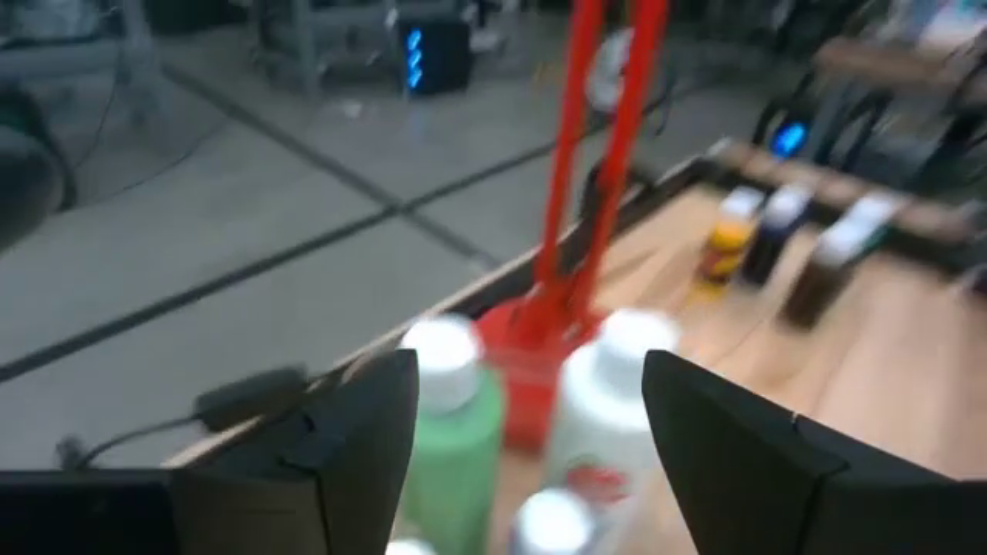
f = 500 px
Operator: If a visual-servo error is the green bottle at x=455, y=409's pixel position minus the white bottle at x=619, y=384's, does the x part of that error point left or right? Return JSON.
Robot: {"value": "left"}
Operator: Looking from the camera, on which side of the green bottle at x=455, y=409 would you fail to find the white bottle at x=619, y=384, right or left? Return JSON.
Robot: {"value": "left"}
